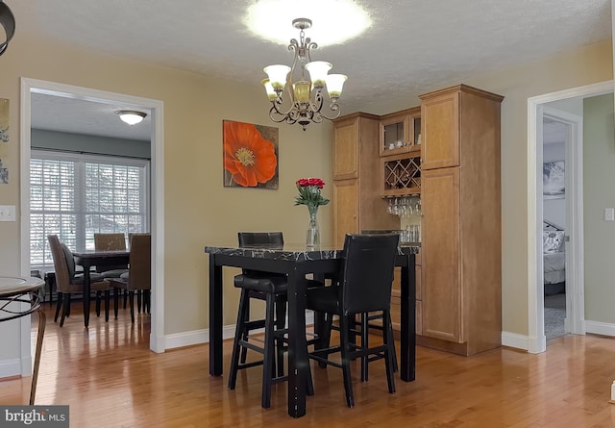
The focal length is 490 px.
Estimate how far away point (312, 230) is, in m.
3.48
